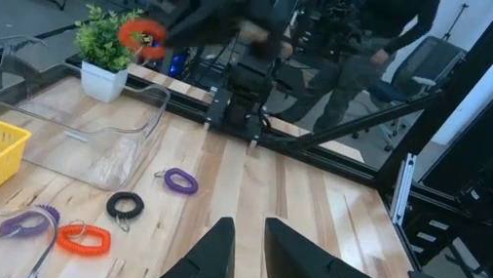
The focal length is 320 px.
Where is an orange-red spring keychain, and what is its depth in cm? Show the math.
Location: (143, 25)
Endpoints: (118, 39), (165, 39)
Size in pixels = 165 - 118 = 47 px
Physical size ~ 5.0 cm
Depth = focal length * physical size / size in pixels = 320 * 5.0 / 47 = 34.0 cm
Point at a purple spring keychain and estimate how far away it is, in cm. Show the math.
Location: (175, 186)
Endpoints: (161, 172), (197, 189)
Size in pixels = sqrt((197 - 161)**2 + (189 - 172)**2) = 40 px
Physical size ~ 6.7 cm
Depth = focal length * physical size / size in pixels = 320 * 6.7 / 40 = 53.6 cm
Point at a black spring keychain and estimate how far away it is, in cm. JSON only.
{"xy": [124, 216], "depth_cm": 41.7}
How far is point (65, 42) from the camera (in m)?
3.11
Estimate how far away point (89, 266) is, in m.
0.35
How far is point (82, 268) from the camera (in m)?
0.35
